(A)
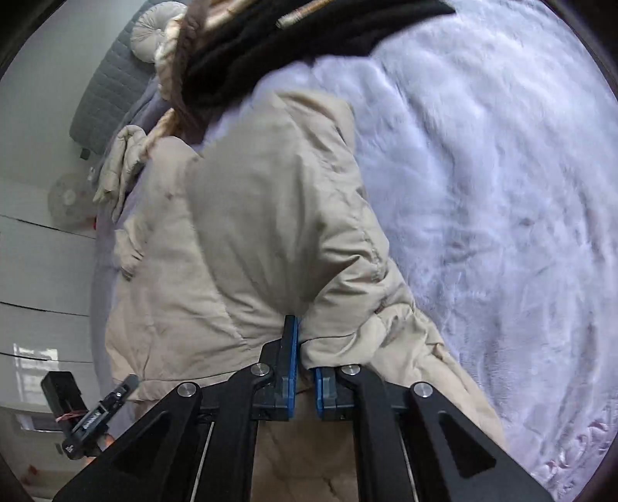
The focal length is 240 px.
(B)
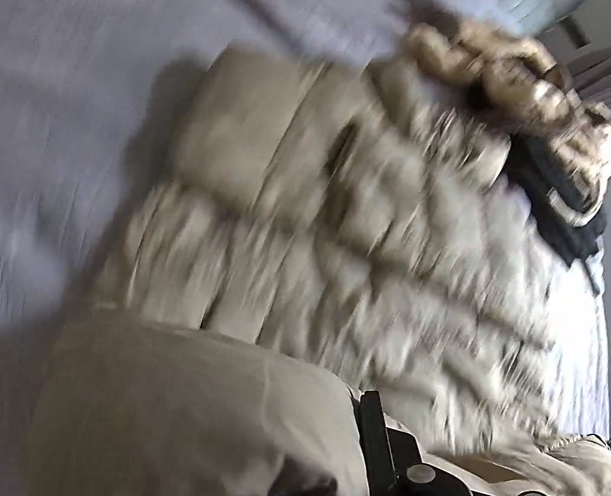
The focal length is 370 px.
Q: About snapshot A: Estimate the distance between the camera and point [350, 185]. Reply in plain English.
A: Along the camera's viewing axis, point [350, 185] is 0.116 meters out.
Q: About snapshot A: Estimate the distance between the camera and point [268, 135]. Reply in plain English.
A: The distance between the camera and point [268, 135] comes out to 0.130 meters.
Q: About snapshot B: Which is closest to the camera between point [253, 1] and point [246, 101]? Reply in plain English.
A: Measured from the camera, the closer of point [253, 1] and point [246, 101] is point [246, 101].
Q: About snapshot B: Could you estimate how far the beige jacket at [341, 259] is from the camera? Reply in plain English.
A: Relative to the camera, the beige jacket at [341, 259] sits at a depth of 0.299 meters.
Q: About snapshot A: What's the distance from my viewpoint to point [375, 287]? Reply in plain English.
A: From the lens, point [375, 287] is about 0.099 meters away.
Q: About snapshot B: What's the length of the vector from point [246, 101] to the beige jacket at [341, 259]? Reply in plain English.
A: The real-world distance between point [246, 101] and the beige jacket at [341, 259] is approximately 0.162 meters.
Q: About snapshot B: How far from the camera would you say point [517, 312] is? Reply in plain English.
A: The estimated depth of point [517, 312] from the camera is 0.403 meters.
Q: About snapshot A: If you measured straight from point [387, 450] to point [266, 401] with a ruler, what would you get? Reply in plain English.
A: From point [387, 450] to point [266, 401] it is 0.040 meters.
